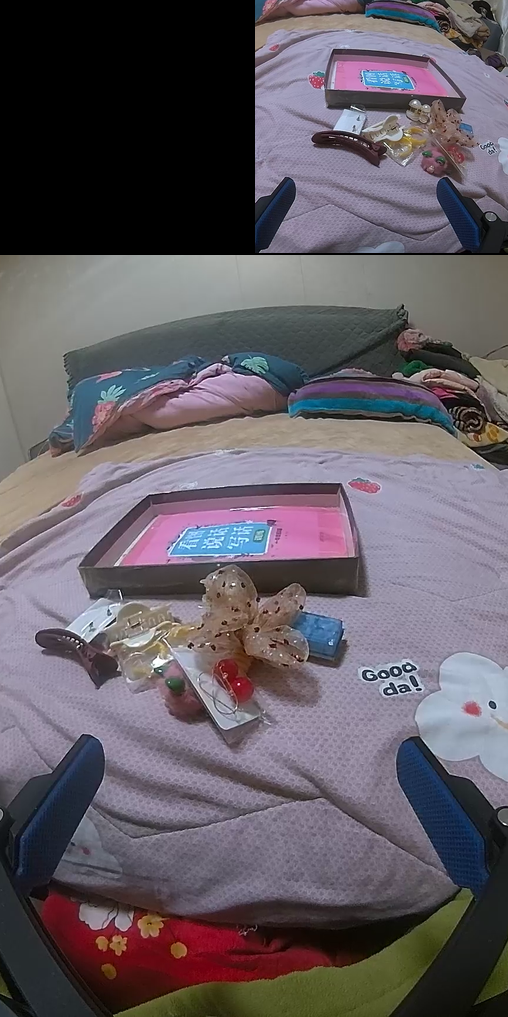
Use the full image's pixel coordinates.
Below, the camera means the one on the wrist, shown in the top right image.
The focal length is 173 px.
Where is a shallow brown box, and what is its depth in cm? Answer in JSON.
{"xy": [337, 100], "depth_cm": 30.9}
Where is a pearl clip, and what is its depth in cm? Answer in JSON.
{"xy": [418, 111], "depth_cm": 30.6}
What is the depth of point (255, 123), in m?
0.266
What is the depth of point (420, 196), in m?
0.212
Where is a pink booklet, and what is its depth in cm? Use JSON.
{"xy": [387, 81], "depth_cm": 40.0}
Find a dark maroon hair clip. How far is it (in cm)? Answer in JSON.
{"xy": [348, 145], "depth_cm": 25.5}
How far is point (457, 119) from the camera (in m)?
0.273
